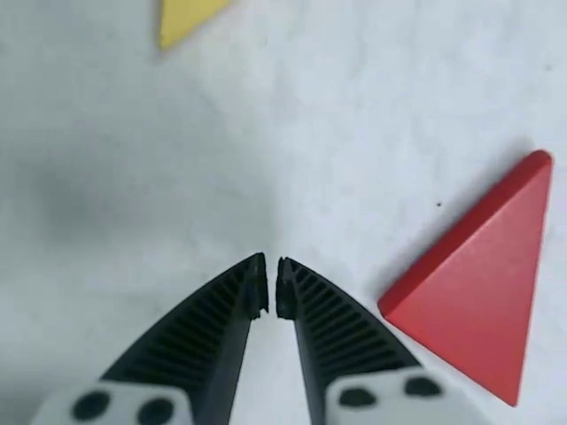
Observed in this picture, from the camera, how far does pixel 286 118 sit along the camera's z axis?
0.360 ft

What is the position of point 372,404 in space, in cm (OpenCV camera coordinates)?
(1.4, 3.4, 7.1)

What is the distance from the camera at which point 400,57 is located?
103 millimetres

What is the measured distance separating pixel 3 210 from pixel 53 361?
0.060 metres

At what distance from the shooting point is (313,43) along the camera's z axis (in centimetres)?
10.2

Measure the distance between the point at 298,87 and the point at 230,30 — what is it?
22mm

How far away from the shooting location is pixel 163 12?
0.094 m

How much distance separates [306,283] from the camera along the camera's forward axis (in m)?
0.110

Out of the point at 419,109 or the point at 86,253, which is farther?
the point at 86,253

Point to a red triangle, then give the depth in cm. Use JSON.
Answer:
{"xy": [483, 302], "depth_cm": 12.3}

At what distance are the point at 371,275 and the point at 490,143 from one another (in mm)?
52

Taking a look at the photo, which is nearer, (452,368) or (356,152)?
(356,152)

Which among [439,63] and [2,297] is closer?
[439,63]

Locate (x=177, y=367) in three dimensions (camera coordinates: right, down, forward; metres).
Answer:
(-0.024, 0.033, 0.084)

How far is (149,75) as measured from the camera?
4.20 inches

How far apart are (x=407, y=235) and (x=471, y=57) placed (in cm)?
5.1

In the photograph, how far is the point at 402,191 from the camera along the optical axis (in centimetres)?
11.7

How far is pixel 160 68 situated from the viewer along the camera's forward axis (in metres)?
0.106
